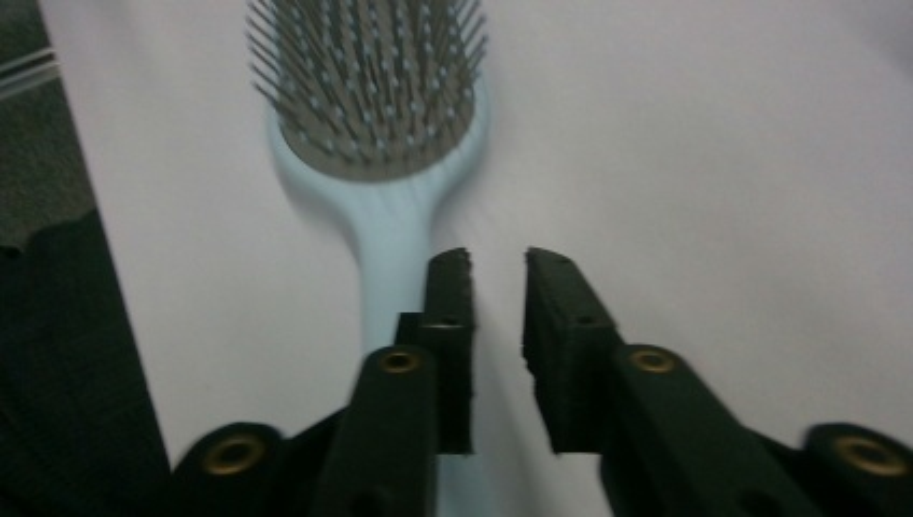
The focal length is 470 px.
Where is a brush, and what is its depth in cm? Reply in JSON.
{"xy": [367, 65], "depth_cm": 13.9}
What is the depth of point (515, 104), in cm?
16.7
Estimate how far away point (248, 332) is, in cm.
14.0
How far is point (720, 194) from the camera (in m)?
0.153
